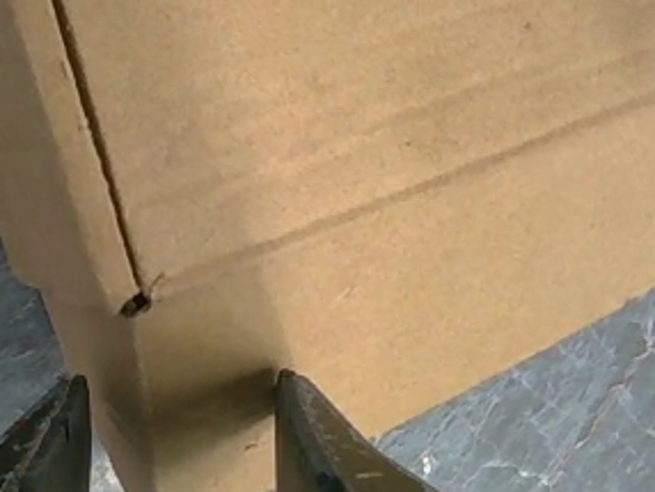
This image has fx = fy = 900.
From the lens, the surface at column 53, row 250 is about 0.13 meters away.
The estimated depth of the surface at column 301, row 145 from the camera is 0.13 meters.
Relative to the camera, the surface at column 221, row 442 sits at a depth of 0.14 meters.
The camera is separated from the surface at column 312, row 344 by 0.15 meters.
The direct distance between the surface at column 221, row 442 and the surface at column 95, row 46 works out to 0.07 meters.
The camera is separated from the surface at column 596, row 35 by 0.17 meters.
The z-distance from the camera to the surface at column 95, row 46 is 0.11 meters.
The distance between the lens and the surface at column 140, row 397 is 0.13 meters.
